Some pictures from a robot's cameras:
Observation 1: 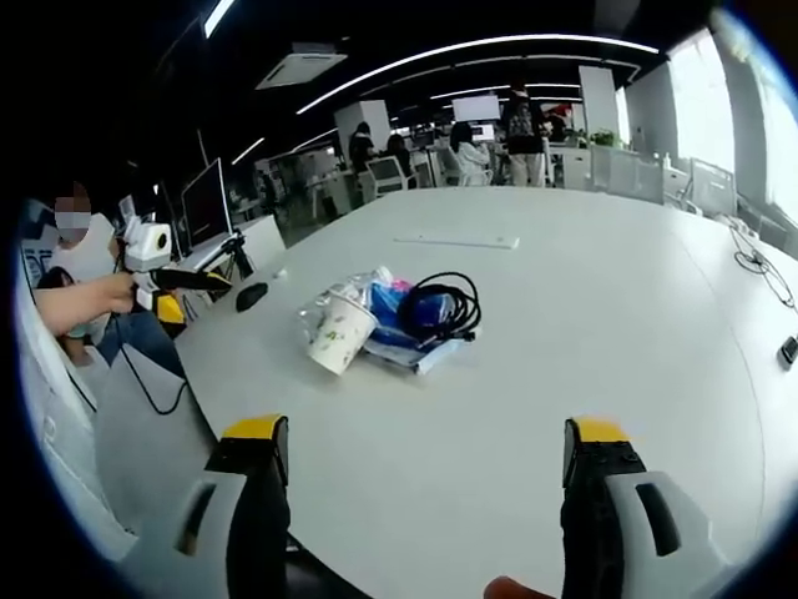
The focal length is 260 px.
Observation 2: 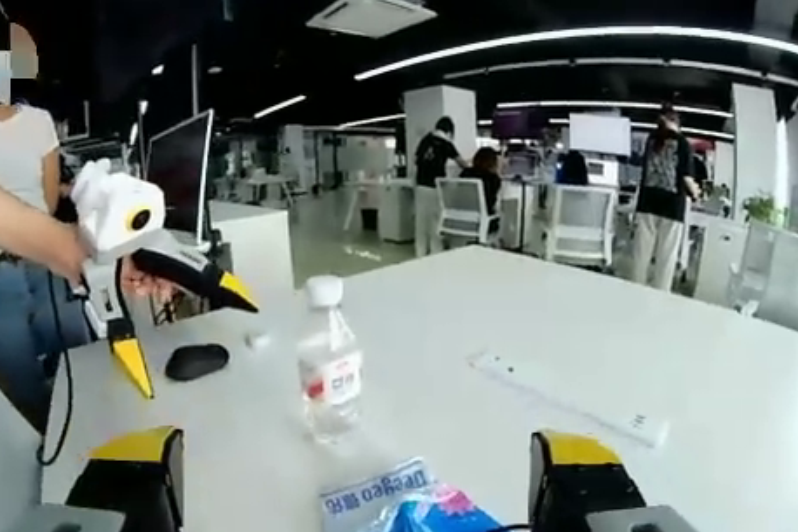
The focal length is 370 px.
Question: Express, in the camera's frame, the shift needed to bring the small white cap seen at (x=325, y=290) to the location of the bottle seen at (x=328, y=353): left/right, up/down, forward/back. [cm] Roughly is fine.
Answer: right 0 cm, down 5 cm, forward 0 cm

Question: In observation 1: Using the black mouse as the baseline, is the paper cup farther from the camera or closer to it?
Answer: closer

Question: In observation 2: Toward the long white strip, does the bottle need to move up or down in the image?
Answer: up

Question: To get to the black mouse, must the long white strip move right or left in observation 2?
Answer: left

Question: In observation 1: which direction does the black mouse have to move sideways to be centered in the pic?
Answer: right

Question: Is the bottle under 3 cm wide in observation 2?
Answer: no

